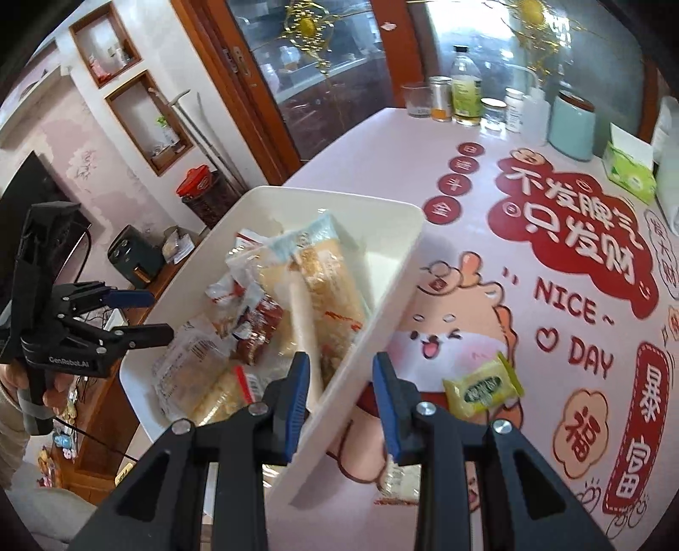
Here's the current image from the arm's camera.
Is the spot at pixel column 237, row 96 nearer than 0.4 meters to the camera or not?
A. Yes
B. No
B.

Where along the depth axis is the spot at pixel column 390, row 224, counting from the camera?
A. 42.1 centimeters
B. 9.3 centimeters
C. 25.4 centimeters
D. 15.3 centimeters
C.

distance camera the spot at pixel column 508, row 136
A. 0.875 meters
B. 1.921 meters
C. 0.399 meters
C.

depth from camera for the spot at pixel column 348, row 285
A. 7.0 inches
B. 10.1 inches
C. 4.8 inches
B.

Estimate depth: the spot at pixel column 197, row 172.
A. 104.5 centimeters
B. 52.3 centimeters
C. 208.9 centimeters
A.

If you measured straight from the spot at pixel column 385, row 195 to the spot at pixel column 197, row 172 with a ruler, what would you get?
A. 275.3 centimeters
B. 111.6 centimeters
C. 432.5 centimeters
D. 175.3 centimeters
B.

